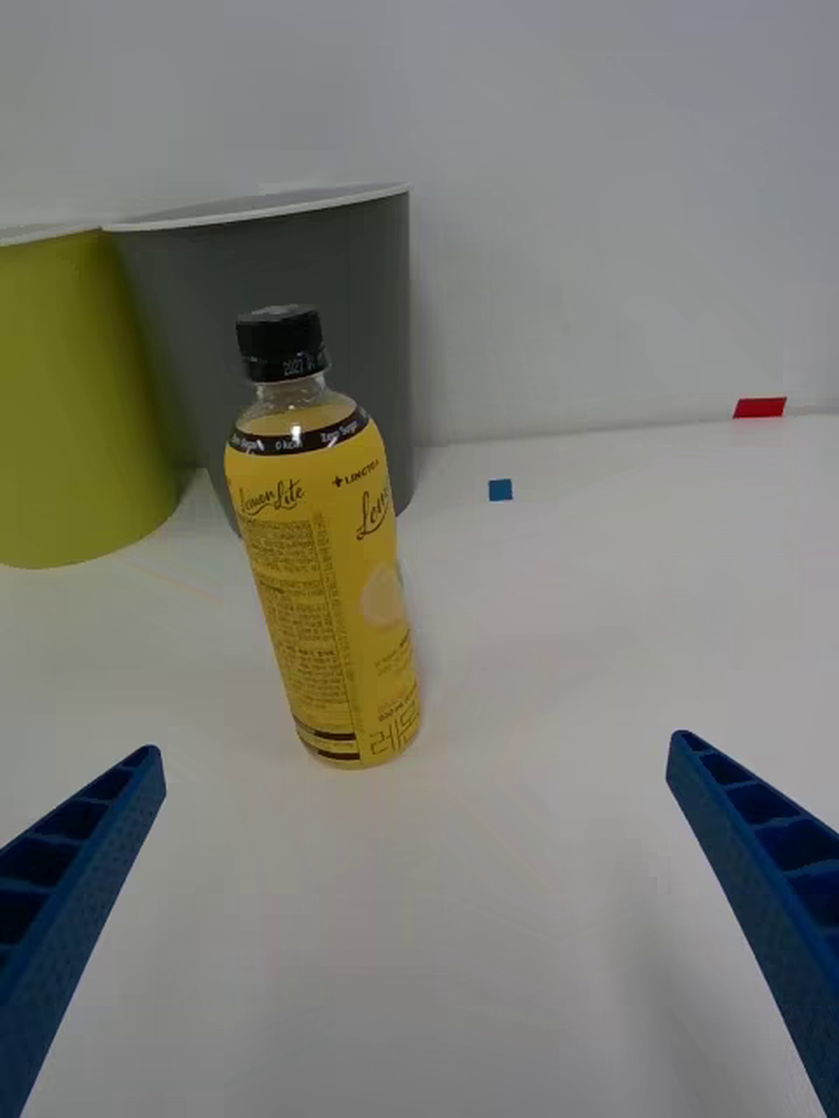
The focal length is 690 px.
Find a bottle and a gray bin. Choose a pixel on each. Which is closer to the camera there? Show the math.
Bottle: at (324, 552), depth ≈ 26.0 cm
Gray bin: at (371, 306), depth ≈ 43.4 cm
Depths: 26.0 < 43.4
Answer: bottle
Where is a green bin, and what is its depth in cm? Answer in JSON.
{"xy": [72, 402], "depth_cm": 47.1}
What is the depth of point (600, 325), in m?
0.591
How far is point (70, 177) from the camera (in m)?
0.541
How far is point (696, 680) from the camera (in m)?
0.351
